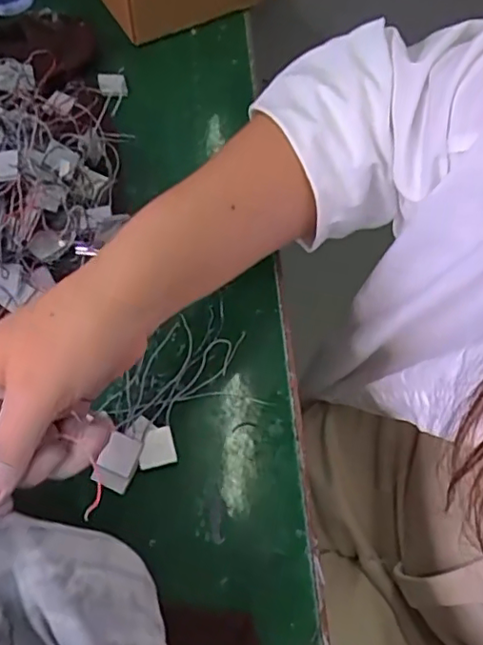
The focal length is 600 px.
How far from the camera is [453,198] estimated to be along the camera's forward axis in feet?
0.977

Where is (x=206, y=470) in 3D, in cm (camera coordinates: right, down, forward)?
(-1.9, 8.0, 32.5)

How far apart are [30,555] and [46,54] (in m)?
0.372

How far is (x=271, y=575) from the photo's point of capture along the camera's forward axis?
30.3 centimetres

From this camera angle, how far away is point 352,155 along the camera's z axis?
32.0cm

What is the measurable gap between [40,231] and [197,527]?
0.200 m

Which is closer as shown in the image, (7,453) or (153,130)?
(7,453)

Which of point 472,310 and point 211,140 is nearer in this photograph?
point 472,310

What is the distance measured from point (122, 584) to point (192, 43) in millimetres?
414

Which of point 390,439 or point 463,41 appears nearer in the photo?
point 463,41

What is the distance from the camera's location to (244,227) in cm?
30.8

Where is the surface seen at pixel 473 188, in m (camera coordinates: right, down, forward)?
(0.109, -0.063, 0.287)

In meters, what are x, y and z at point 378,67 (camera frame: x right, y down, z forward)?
(0.072, -0.134, 0.318)

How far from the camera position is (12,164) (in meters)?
0.336

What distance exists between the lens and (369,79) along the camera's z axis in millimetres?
318

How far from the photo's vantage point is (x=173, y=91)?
459mm

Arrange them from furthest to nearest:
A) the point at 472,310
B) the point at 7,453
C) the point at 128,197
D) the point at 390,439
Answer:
the point at 390,439
the point at 128,197
the point at 472,310
the point at 7,453

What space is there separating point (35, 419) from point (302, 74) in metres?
0.234

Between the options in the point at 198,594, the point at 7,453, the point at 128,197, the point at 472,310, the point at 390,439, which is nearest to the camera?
the point at 7,453

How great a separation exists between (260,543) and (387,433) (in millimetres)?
185

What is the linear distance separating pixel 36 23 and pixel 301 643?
461 mm

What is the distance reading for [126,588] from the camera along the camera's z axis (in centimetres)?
24.3

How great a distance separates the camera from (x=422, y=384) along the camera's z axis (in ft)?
1.094
